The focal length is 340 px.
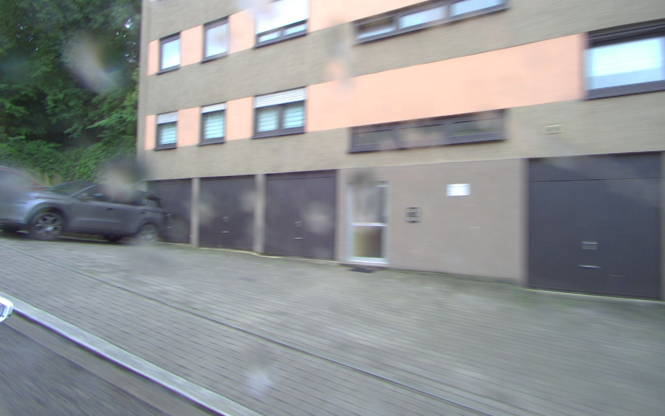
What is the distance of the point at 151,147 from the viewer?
12491 mm

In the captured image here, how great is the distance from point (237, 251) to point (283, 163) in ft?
9.88

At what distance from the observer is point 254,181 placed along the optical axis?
34.0ft

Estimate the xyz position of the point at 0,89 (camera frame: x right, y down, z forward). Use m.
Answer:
(-15.00, -5.55, 15.38)

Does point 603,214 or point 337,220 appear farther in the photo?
point 337,220

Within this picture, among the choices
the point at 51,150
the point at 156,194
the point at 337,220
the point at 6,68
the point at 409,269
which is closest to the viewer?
the point at 409,269

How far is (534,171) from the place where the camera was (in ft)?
23.1

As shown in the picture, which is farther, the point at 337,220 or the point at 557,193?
the point at 337,220

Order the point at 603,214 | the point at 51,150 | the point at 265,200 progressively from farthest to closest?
the point at 51,150
the point at 265,200
the point at 603,214

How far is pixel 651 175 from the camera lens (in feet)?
20.4

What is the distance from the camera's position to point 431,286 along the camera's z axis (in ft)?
22.7

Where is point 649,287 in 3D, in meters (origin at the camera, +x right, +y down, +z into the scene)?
(5.70, 1.21, 6.16)

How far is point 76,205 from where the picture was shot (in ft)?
28.2

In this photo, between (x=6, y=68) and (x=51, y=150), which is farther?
(x=51, y=150)

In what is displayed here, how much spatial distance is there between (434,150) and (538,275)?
3322mm

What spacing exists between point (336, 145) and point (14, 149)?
16.4m

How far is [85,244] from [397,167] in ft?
28.2

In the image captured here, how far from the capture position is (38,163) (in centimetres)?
1672

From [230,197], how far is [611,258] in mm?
9655

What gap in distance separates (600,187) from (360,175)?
4.96 metres

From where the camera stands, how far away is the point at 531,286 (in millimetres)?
6984

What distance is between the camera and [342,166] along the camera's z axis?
29.3 feet

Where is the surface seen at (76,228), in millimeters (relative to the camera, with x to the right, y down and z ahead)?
(-6504, 262, 8633)
